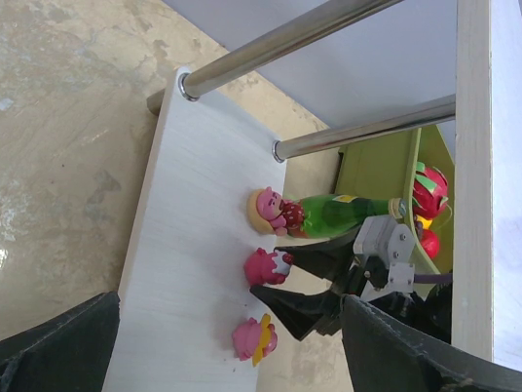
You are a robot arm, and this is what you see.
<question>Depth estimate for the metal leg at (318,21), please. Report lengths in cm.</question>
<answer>30.2</answer>
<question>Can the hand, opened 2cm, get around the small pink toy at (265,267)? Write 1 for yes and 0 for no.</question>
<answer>0</answer>
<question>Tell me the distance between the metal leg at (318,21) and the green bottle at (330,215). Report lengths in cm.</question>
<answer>30.5</answer>
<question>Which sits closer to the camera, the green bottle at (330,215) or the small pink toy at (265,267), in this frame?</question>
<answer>small pink toy</answer>
